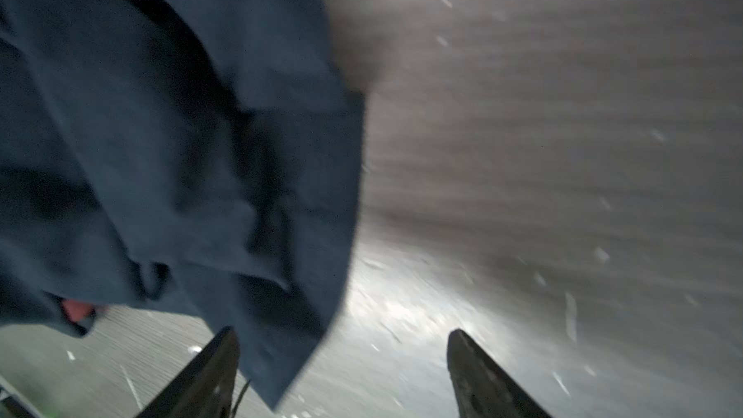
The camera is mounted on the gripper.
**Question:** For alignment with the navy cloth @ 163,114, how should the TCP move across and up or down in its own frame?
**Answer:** left by 6.8 centimeters, up by 6.2 centimeters

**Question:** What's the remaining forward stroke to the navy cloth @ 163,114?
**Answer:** 4.6 centimeters

